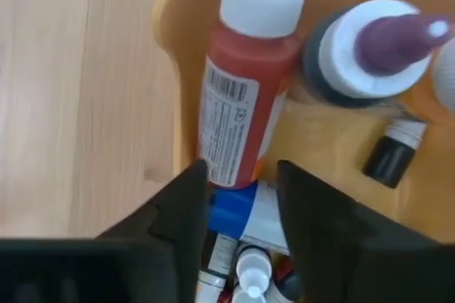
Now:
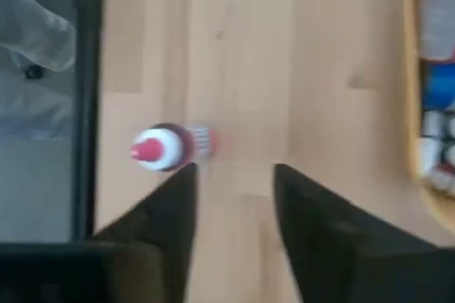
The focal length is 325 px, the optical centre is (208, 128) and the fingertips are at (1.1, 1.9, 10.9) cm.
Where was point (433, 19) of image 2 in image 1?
[205, 137]
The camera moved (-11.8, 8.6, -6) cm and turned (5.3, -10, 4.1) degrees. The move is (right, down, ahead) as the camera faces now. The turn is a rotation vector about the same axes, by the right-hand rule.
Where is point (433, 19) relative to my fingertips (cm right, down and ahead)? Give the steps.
Same point in image 1: (205, 137)
Lens distortion: small
Without the rotation = (205, 137) rotated by (-5.3, 10, -4.1) degrees = (264, 166)
Shift in x = 264 - 433 = -169 px
Pixels from centre = 264 - 208 = 56 px
Depth = (focal length * move right - pixels from centre * move ahead) / shift = (325 * (-11.8) - 56 * (-6)) / (-169) = (-3835 - (-336)) / (-169) = -3499 / (-169) = 20.7 cm
Right of the camera ≈ 14.6 cm
Down from the camera ≈ -7.1 cm
From the fingertips = (right, down, depth) - fingertips = (14.6, -7.1, 20.7) - (1.1, 1.9, 10.9) = (13.5, -9.0, 9.8) cm
Is that point where the fingertips would close? no
